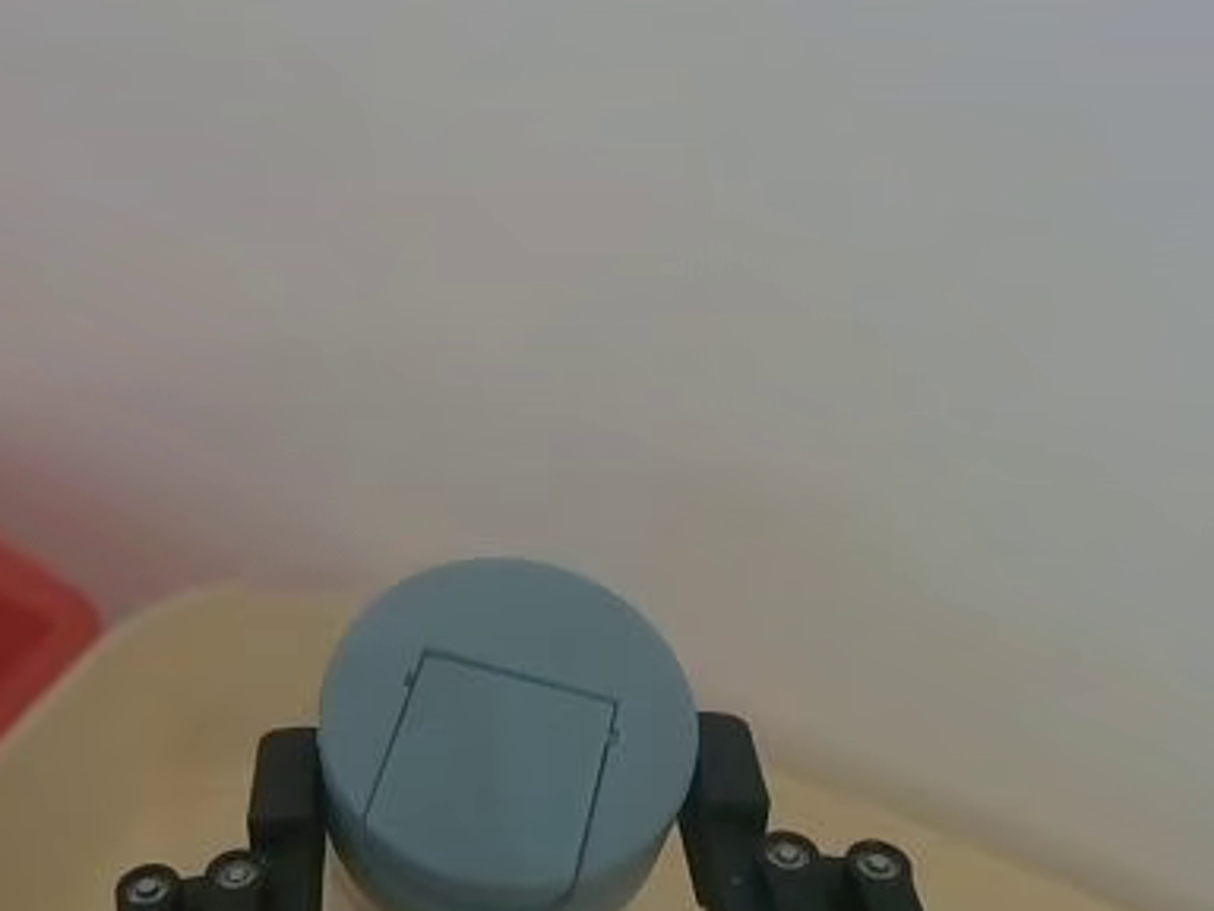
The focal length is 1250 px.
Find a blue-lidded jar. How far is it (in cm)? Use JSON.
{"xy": [507, 710], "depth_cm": 16.0}
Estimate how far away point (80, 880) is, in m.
0.286
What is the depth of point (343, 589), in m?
0.302
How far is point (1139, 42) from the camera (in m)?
0.179
